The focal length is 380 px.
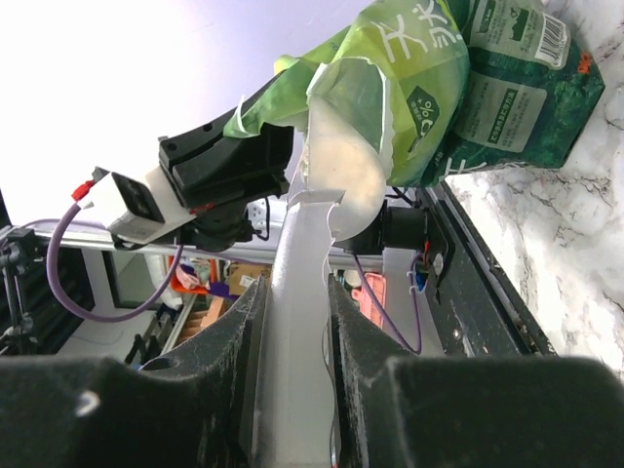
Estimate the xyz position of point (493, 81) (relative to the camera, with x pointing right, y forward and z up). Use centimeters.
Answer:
(11.8, 25.0, 10.2)

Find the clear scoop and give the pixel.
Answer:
(297, 293)

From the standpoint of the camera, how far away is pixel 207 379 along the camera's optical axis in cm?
6.0

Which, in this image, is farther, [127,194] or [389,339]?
[127,194]

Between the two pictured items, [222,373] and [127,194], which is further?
[127,194]

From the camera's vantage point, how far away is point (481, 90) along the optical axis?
257 mm

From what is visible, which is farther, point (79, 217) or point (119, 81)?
point (79, 217)

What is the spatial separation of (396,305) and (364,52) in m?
0.612

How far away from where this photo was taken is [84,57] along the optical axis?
0.736 metres

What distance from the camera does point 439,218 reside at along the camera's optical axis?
525 millimetres

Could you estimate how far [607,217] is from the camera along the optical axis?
22.6 cm

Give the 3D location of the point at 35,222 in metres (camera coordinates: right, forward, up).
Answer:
(-0.678, 0.919, 0.032)

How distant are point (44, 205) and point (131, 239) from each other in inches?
30.50

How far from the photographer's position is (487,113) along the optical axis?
26.2cm

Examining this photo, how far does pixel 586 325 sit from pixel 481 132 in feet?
0.471

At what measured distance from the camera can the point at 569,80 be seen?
0.778 feet

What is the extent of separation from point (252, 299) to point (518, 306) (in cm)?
27.9

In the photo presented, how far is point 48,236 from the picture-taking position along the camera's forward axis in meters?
0.906
